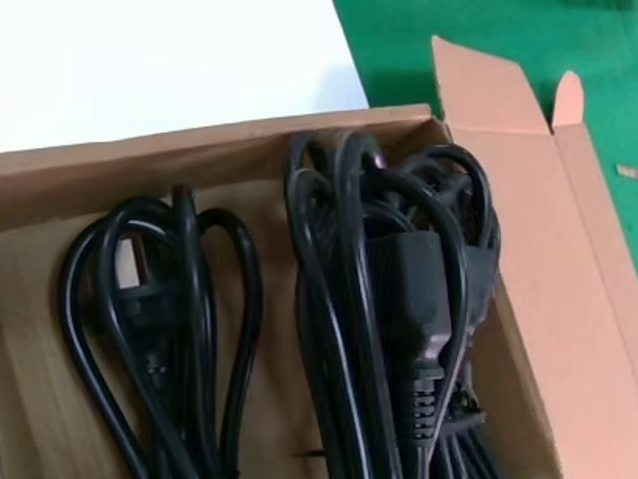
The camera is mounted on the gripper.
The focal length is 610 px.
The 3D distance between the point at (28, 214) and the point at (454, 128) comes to 18.1 cm.
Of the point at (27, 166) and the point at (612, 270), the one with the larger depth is the point at (612, 270).
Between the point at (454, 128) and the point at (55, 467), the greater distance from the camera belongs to the point at (454, 128).
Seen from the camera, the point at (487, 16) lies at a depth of 41.1 cm.
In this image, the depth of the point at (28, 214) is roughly 20.9 cm.
